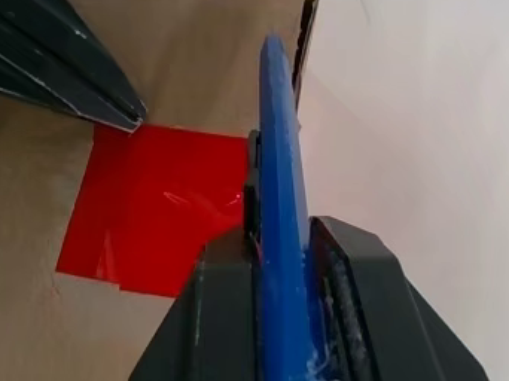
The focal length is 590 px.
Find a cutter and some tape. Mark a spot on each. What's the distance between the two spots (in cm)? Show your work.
Cutter: pixel (282, 170), depth ≈ 9.0 cm
Tape: pixel (155, 207), depth ≈ 15.5 cm
Difference across the image ≈ 3.1 cm
Depth difference = 15.5 - 9.0 = 6.5 cm
Straight-line distance = √(difference across the image² + depth difference²) = √(3.1² + 6.5²) = 7.2 cm
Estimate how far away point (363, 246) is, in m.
0.08
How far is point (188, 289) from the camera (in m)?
0.07
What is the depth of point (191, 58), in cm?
16.5
